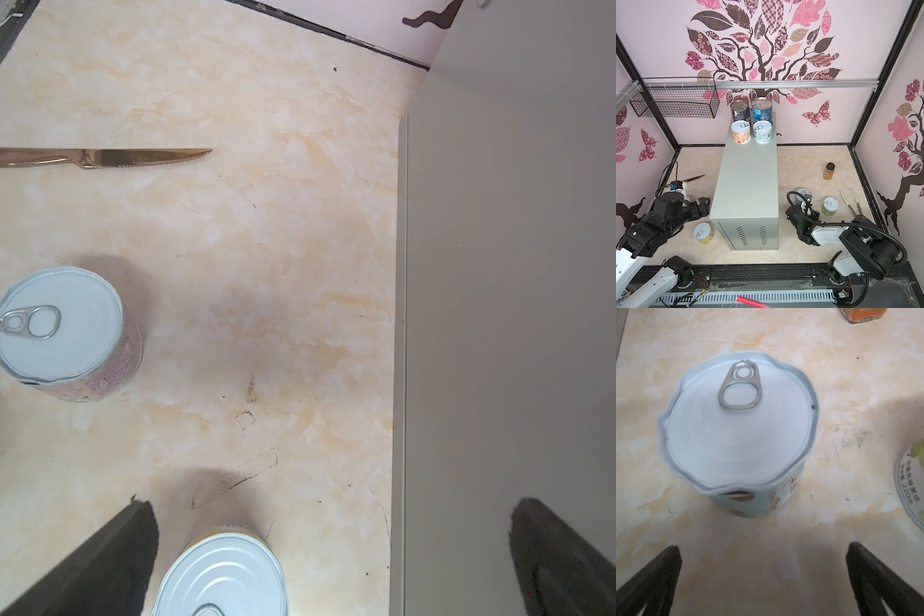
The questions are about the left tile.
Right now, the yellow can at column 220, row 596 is 16.3 cm from the gripper tips.
